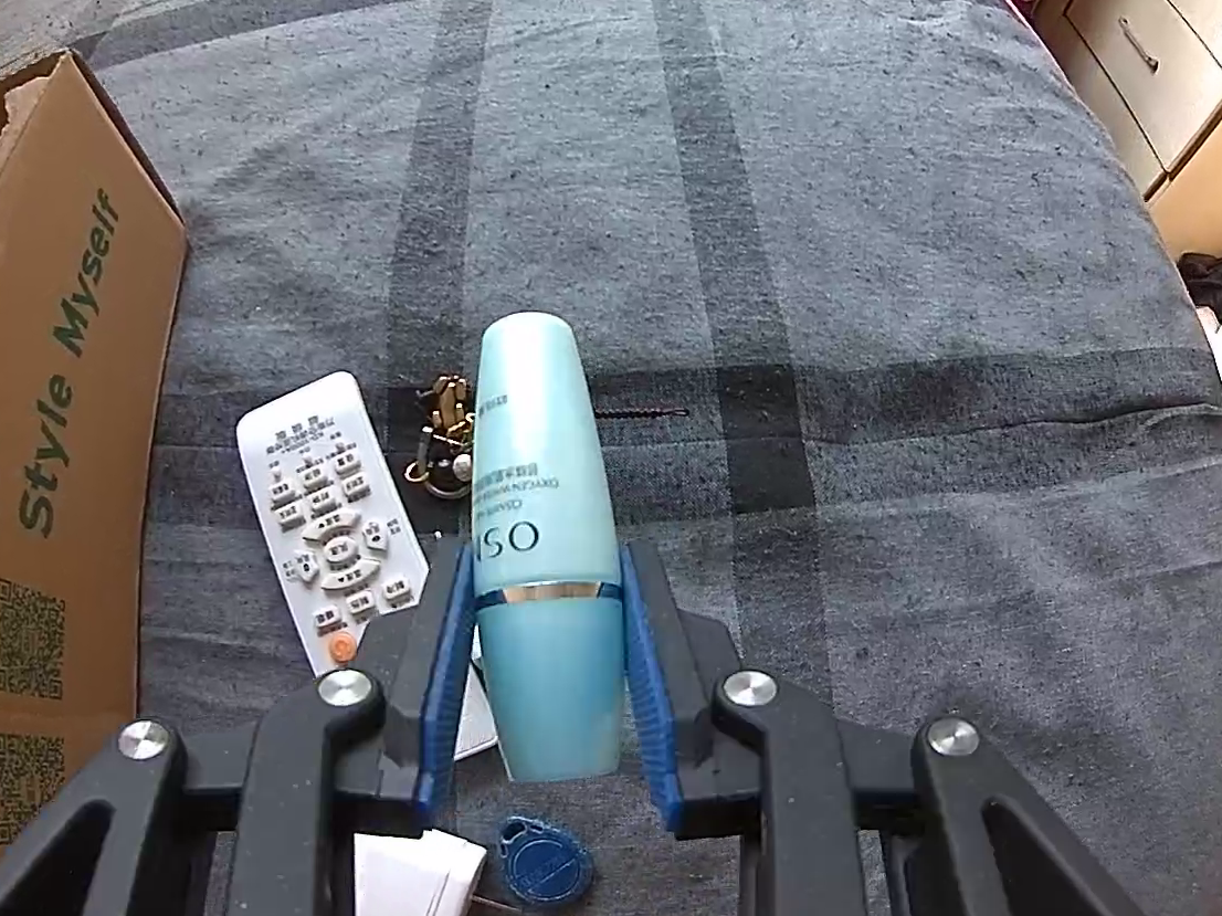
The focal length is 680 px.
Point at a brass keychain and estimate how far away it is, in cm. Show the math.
Pixel: (442, 434)
Edges: (434, 498), (450, 374)
Apparent size = √((450 - 434)² + (498 - 374)²) = 125 px
Physical size ≈ 4.3 cm
Distance = focal length × physical size / apparent size = 680 × 4.3 / 125 = 23.4 cm
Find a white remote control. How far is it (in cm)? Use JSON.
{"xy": [330, 511], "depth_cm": 20.5}
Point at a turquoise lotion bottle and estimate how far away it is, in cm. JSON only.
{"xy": [545, 501], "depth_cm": 11.6}
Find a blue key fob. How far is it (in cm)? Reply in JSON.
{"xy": [545, 867], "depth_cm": 16.2}
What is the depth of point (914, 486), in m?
0.20
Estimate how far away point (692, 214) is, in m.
0.26
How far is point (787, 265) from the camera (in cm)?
24.8
